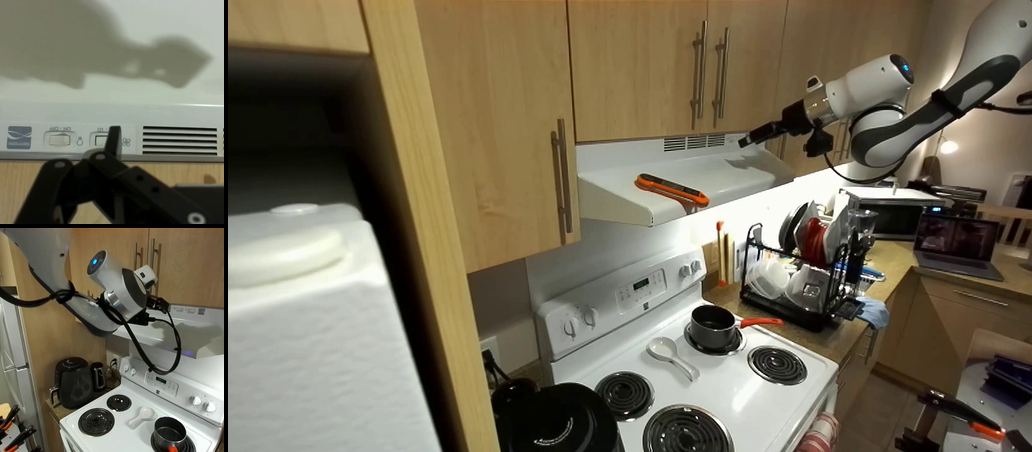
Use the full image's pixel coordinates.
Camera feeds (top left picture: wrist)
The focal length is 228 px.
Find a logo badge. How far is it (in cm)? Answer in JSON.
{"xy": [18, 137], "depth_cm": 23.0}
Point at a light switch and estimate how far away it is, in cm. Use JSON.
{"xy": [59, 139], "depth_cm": 23.3}
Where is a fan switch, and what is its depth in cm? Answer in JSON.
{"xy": [100, 140], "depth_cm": 23.8}
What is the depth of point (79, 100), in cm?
23.8
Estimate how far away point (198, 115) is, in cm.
24.9
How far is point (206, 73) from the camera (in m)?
0.24
